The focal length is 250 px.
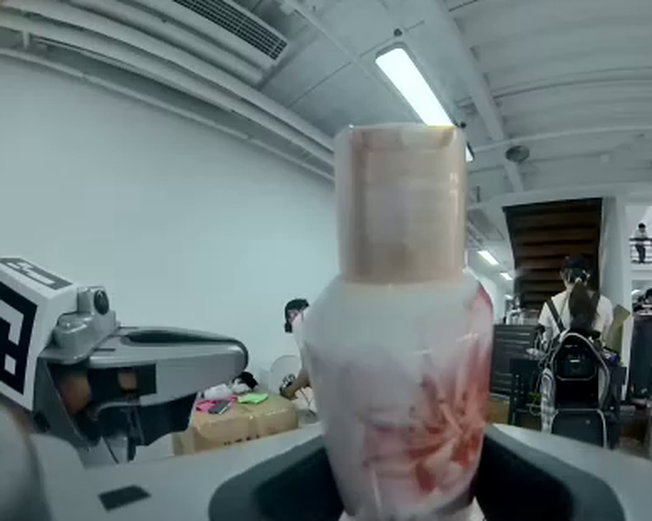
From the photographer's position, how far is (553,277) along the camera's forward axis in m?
2.85

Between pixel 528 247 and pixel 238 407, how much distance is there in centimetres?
413.2

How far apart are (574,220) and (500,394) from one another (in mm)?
2595

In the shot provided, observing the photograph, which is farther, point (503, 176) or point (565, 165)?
point (503, 176)

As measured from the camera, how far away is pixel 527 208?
2779mm

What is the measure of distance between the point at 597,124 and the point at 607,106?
24.2cm

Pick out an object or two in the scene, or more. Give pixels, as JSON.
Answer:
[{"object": "bottle", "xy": [404, 367]}]

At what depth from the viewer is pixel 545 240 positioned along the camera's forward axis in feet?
9.18

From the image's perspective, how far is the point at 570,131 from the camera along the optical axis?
133.2 cm

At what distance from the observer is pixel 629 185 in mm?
1384

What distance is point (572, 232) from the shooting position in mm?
2438

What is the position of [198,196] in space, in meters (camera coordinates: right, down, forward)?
(-1.042, -0.519, 2.110)

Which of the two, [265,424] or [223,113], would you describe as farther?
[223,113]

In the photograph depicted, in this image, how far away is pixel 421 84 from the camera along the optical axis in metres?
1.35

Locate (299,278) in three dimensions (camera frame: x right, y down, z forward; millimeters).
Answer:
(-272, 183, 2642)

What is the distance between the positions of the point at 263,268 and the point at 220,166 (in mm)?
960

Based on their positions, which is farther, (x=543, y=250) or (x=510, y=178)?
(x=543, y=250)

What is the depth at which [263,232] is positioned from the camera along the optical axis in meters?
2.46
